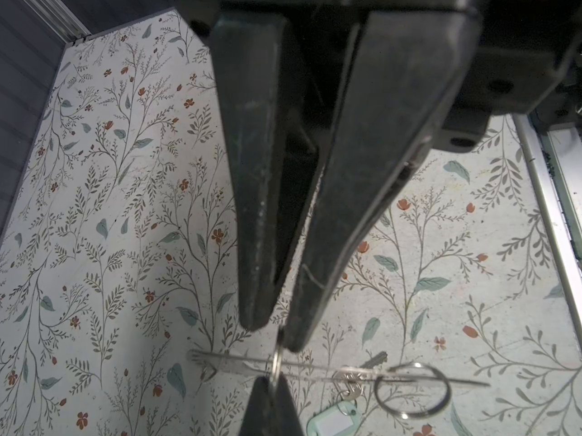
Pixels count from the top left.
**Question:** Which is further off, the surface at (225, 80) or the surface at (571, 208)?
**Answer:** the surface at (571, 208)

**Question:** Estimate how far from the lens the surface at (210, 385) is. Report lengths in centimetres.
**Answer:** 30.2 centimeters

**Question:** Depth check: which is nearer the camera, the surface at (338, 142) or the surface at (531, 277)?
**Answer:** the surface at (338, 142)

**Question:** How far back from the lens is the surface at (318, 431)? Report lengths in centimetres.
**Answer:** 26.5 centimeters

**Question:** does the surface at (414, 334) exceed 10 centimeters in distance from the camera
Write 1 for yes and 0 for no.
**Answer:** 1

